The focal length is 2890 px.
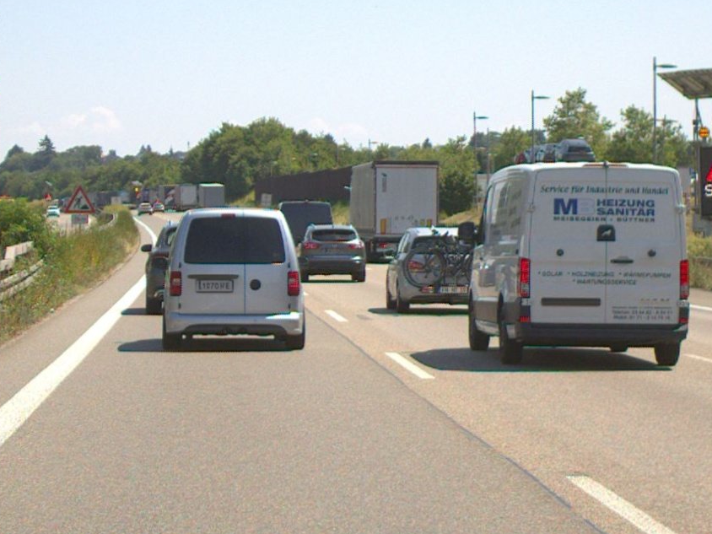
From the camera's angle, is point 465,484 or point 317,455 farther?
point 317,455

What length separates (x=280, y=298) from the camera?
34691 mm

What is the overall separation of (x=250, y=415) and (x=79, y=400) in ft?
6.76

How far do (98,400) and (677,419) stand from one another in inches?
196

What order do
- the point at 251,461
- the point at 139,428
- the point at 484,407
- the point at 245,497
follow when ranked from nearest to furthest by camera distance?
1. the point at 245,497
2. the point at 251,461
3. the point at 139,428
4. the point at 484,407

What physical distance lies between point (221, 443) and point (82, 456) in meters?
1.67

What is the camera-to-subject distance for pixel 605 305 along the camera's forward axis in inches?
1222

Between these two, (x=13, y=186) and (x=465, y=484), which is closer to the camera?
(x=465, y=484)

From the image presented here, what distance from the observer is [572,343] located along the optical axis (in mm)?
32166

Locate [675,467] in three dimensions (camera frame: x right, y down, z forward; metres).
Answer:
(2.03, 1.28, 18.53)

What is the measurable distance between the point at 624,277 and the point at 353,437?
10717mm

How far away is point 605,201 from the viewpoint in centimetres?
3100

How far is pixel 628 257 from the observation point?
30989mm

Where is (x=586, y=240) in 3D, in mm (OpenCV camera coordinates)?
(2457, -284, 30977)

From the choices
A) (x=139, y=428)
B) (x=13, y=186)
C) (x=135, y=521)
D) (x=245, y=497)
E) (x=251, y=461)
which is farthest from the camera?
(x=13, y=186)

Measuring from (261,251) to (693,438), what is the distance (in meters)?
14.0

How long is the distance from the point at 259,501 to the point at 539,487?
6.29ft

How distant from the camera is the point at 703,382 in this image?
2864 cm

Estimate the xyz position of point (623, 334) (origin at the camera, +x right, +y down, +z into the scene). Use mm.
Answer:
(2849, 710, 30902)

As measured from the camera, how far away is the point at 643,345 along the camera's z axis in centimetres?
3110

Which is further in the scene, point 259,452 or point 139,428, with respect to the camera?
point 139,428

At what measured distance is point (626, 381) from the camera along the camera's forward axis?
2875cm

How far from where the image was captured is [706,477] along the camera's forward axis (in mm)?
17938
